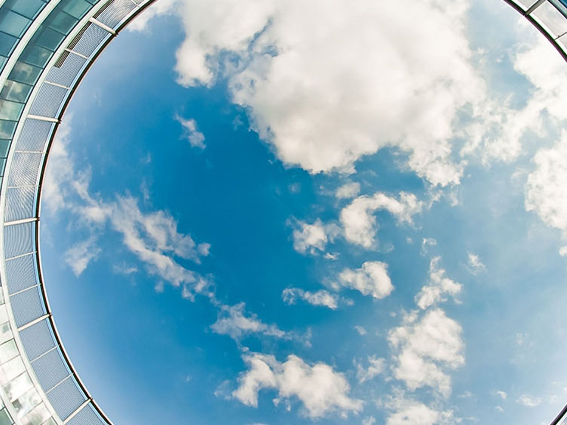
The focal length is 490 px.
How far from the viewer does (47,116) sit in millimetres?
28755

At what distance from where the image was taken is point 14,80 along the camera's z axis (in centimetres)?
2669

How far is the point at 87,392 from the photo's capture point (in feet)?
106

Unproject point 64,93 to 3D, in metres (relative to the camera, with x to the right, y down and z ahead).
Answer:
(-12.20, -6.73, 28.70)

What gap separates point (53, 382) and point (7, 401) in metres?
2.74

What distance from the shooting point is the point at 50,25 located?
26.0m

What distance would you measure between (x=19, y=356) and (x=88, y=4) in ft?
66.7

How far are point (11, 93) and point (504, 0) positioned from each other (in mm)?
26435

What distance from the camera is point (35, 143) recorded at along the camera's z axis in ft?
95.1

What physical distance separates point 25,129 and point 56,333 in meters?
12.6

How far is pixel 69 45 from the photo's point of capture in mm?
27333

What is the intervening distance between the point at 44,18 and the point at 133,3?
14.8ft

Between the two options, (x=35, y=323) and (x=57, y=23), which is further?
(x=35, y=323)

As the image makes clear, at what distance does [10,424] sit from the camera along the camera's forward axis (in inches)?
1140

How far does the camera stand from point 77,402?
32088mm

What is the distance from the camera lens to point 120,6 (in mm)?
27078

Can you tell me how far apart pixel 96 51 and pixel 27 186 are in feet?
29.0

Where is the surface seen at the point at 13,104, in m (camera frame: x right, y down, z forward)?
(-14.24, -5.75, 27.28)

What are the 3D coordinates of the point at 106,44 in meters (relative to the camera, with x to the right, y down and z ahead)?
(-9.82, -9.45, 28.36)
